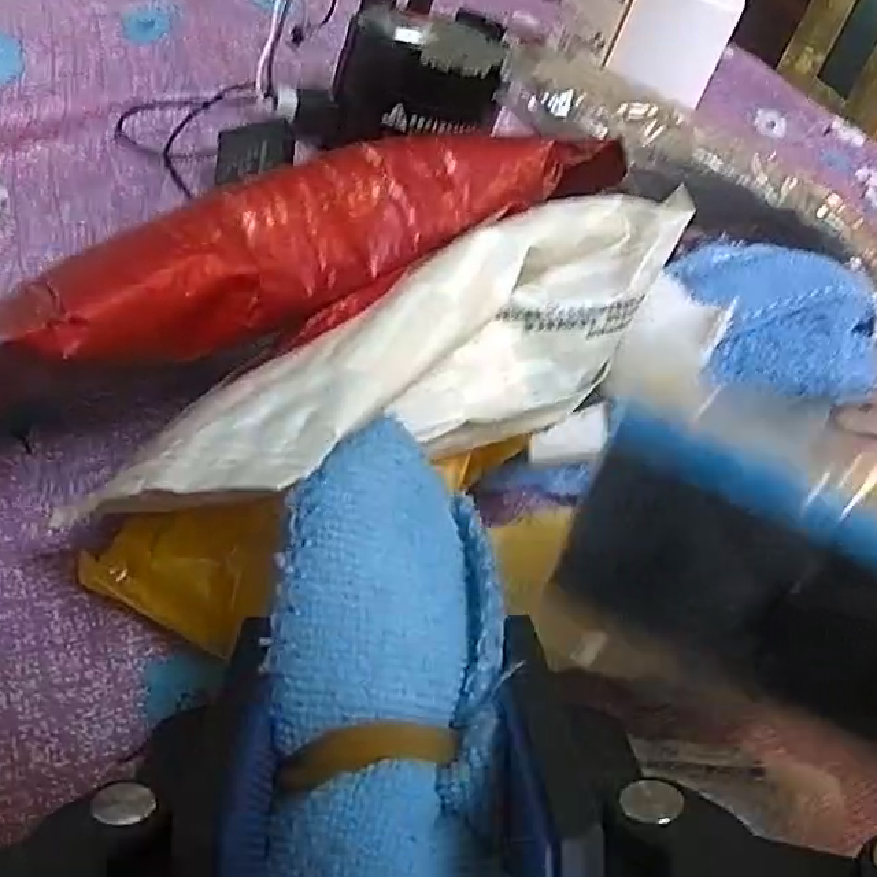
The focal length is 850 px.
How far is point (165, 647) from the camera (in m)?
0.146
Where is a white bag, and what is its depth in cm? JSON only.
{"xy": [426, 366], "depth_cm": 12.0}
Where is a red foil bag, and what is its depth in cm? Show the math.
Position in the image: (258, 254)
Edges: (240, 183), (289, 328)
Size in the image = √((289 − 240)² + (328 − 183)²) = 153 px
Real size ≈ 2.7 cm
Depth = focal length × real size / size in the image = 850 × 2.7 / 153 = 15.0 cm
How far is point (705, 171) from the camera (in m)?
0.207
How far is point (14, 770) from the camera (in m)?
0.123
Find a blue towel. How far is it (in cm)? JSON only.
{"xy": [388, 620], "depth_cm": 10.1}
